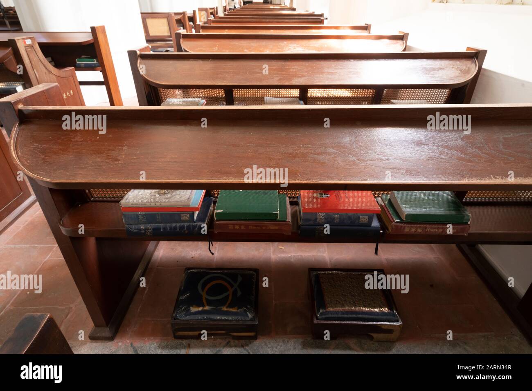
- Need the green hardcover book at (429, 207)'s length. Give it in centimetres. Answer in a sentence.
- The longest side of the green hardcover book at (429, 207) is approximately 22.8 centimeters.
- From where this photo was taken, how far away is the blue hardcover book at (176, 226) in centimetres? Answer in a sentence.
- Looking through the camera, the blue hardcover book at (176, 226) is about 100.7 centimeters away.
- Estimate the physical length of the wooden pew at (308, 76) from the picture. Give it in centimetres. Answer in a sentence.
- Based on the photo, the length of the wooden pew at (308, 76) is estimated at 149.0 centimeters.
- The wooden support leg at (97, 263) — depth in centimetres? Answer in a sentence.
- The wooden support leg at (97, 263) sits 113.0 centimeters from the camera.
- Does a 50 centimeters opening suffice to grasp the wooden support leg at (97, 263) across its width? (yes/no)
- Yes.
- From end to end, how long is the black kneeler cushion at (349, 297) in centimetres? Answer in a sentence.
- The span of the black kneeler cushion at (349, 297) along its longest direction is 29.2 centimeters.
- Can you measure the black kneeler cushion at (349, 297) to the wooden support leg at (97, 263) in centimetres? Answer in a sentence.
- distance from the black kneeler cushion at (349, 297) to the wooden support leg at (97, 263) is roughly 82.5 centimeters
